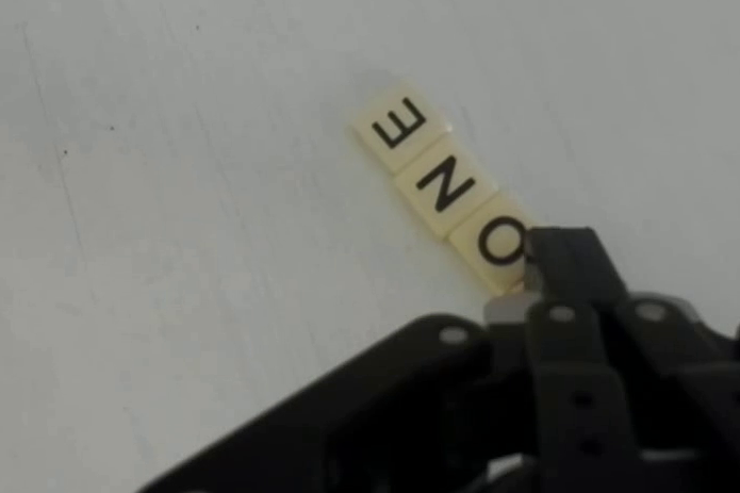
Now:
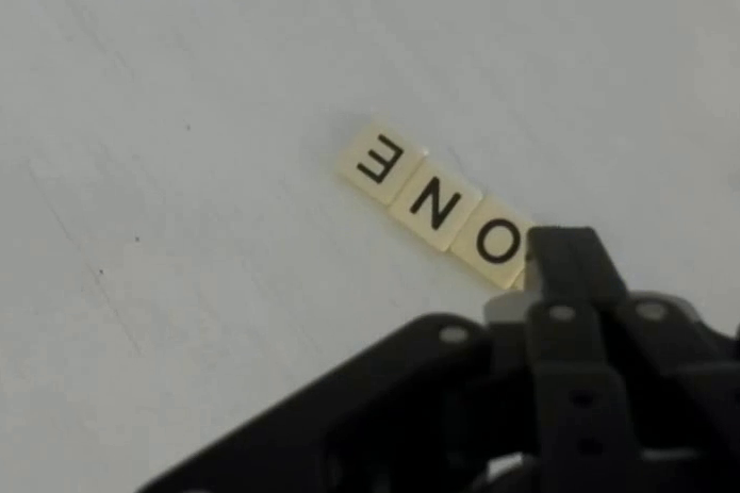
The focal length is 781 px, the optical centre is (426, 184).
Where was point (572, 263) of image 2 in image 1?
on the gripper
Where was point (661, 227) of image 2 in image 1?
[680, 254]
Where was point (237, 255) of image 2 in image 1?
[228, 191]
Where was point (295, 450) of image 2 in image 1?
on the gripper
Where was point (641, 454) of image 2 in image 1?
on the gripper
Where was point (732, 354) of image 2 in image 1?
on the gripper
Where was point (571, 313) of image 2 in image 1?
on the gripper
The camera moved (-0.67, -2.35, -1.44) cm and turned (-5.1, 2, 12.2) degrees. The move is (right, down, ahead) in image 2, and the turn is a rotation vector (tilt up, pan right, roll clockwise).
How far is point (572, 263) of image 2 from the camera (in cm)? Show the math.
In image 1: it moves with the camera, so can't triangulate
Depth: about 14.9 cm
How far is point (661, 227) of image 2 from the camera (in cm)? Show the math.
In image 1: (680, 254)
Lens distortion: small
With the camera's turn undone = (680, 254) rotated by (5.1, -2, -12.2) degrees = (652, 133)
Disparity in y = 133 - 227 = -94 px
Pixels from centre = 133 - 184 = -51 px
Depth = (focal length * move down - pixels from centre * move ahead) / disparity = (781 * (-2.35) - (-51) * (-1.44)) / (-94) = (-1835.35 - 73.44) / (-94) = -1908.79 / (-94) = 20.3 cm
